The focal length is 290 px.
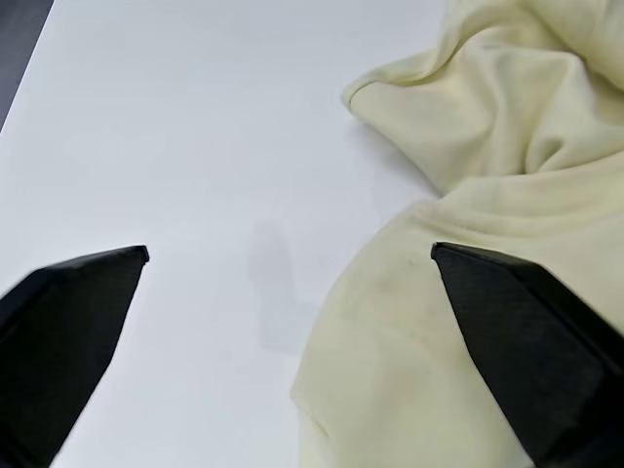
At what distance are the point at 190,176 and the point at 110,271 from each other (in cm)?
14.2

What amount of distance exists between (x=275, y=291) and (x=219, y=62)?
7.79 inches

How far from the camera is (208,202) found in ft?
0.644

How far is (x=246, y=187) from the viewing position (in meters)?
0.190

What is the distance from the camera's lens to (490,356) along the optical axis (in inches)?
2.83

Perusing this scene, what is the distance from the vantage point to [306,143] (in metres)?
0.184

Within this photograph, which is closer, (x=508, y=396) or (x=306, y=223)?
(x=508, y=396)

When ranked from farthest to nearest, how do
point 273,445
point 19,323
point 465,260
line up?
point 273,445, point 465,260, point 19,323

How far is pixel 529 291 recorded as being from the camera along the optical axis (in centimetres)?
6.1

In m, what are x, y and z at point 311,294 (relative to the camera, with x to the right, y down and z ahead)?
(0.000, 0.025, 0.154)

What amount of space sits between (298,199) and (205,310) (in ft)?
0.278

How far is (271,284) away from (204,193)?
0.084 m

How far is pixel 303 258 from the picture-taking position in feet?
0.530

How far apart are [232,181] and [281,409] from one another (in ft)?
0.452

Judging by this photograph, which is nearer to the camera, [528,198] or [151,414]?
[528,198]

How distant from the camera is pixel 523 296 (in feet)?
0.204

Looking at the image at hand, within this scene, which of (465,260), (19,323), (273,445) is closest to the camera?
(19,323)

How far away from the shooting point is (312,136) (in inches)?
7.25

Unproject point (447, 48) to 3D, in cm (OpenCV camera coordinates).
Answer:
(7.4, -10.9, 16.2)

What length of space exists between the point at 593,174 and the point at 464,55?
91 millimetres

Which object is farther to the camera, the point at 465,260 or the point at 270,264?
the point at 270,264

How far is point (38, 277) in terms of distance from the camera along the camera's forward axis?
64 mm

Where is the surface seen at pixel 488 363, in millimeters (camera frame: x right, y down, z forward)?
(44, 28, 73)
